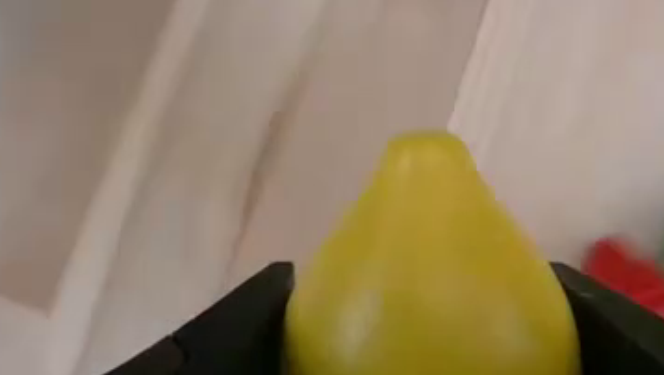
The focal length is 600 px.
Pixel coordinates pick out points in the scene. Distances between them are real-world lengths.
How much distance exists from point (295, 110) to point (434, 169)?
112mm

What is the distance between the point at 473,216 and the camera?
76 millimetres

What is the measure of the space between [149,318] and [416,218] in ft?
0.42

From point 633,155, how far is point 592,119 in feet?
0.05

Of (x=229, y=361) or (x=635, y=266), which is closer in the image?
(x=229, y=361)

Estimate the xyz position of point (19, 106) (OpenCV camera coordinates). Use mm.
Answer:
(-97, -25, 190)

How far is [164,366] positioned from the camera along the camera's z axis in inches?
2.63

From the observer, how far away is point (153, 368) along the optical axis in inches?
2.62

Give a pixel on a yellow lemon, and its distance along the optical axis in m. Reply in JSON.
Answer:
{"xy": [427, 331], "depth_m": 0.070}

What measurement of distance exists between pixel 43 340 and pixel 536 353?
156 mm

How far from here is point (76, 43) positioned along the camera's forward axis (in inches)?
7.55

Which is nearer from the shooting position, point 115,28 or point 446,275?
point 446,275

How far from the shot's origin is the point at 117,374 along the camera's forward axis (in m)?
0.07

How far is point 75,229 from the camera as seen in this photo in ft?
0.60

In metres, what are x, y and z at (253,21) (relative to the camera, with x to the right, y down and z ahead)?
(-0.024, -0.052, 0.189)

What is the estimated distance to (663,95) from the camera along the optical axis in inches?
7.01

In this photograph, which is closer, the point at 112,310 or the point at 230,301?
the point at 230,301

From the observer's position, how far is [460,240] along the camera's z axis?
0.07 m
